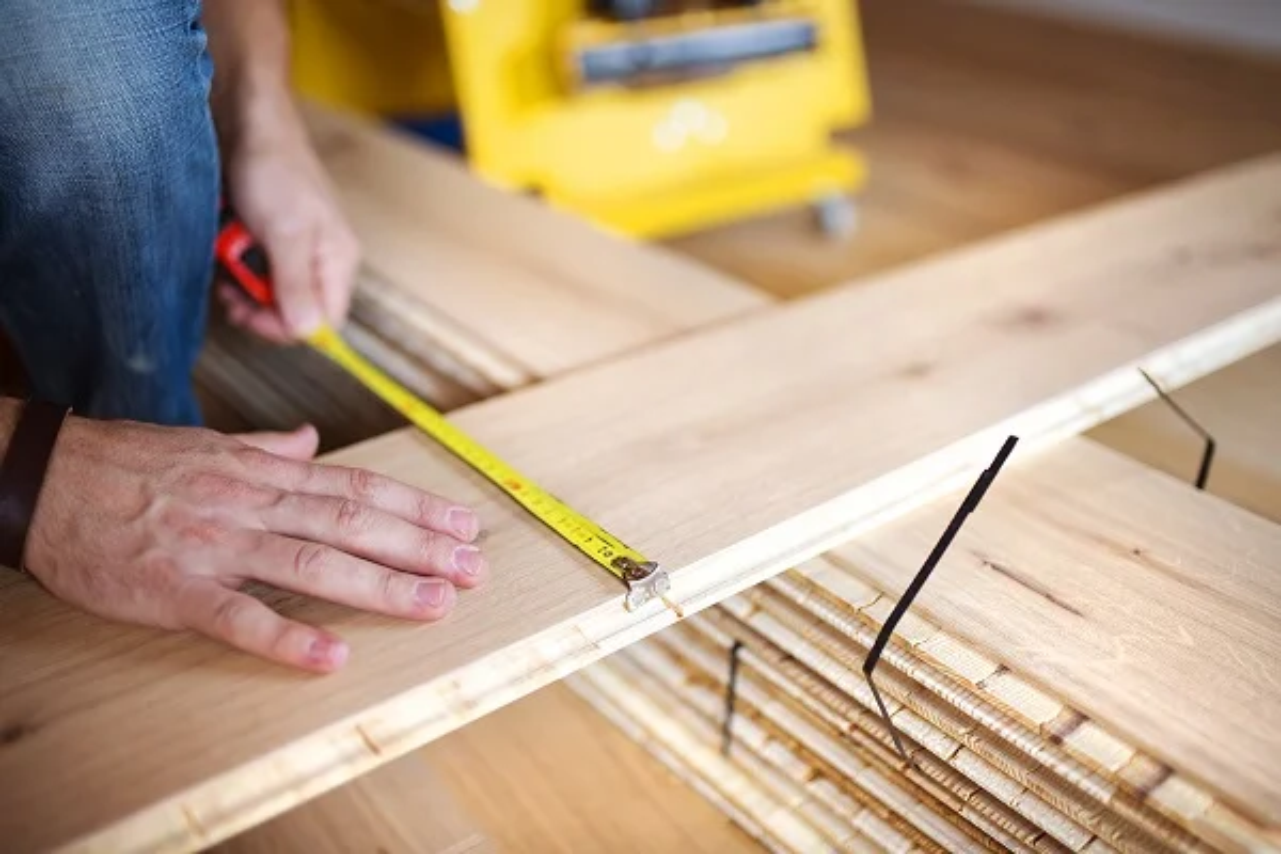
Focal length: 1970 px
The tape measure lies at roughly 82 centimeters from the camera.
